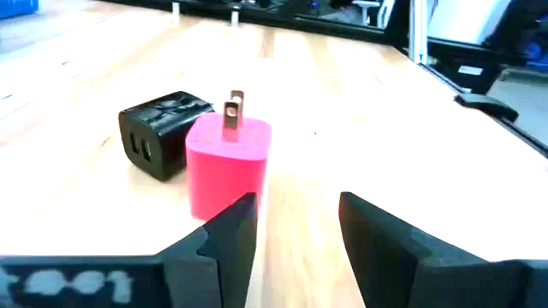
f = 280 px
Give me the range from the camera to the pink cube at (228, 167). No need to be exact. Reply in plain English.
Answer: 0.11 meters or so.
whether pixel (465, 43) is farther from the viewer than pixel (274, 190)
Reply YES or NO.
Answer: YES
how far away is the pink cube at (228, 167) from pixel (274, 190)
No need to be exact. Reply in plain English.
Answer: My estimate is 0.05 meters.
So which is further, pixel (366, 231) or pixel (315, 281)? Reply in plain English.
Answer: Pixel (315, 281) is more distant.
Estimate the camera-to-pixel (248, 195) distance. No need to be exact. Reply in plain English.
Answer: About 0.10 meters from the camera.
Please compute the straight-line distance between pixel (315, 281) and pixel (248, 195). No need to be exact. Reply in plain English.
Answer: Straight line: 0.04 meters.
